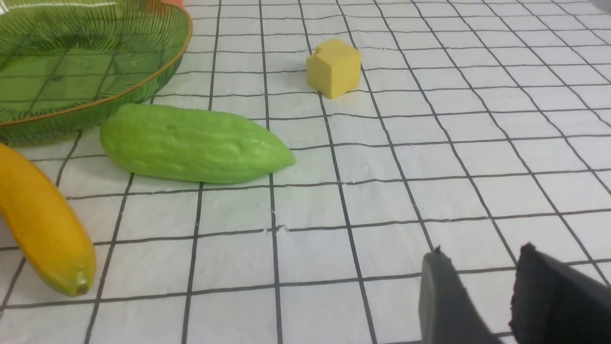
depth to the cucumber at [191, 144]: 10.9 inches
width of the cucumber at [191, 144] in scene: 1.9 inches
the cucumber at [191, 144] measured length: 5.2 inches
